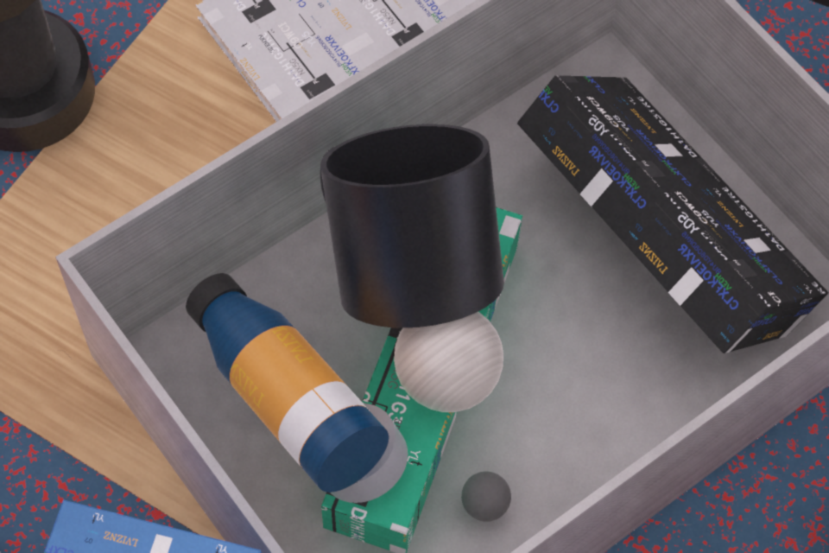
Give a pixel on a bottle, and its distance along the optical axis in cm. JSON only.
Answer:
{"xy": [287, 384], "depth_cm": 84.6}

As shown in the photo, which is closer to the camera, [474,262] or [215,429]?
[474,262]

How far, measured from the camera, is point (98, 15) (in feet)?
3.511

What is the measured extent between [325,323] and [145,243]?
0.126 meters

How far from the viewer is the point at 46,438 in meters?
0.942

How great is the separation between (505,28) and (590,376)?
202 millimetres

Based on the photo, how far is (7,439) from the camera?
3.094ft

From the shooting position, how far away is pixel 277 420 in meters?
0.846

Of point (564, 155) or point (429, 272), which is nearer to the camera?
point (429, 272)

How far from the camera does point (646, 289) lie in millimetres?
986

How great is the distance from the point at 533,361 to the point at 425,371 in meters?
0.115

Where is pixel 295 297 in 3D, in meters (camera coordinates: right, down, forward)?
(-0.068, 0.012, 0.980)

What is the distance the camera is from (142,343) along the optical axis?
965 mm

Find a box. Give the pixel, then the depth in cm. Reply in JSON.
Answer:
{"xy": [672, 210], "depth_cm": 91.7}

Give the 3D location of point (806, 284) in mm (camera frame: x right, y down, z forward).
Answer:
(216, 5, 946)

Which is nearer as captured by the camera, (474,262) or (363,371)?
(474,262)

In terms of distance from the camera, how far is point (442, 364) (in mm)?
864

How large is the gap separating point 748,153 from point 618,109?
0.295 feet

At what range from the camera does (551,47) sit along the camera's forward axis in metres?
1.029
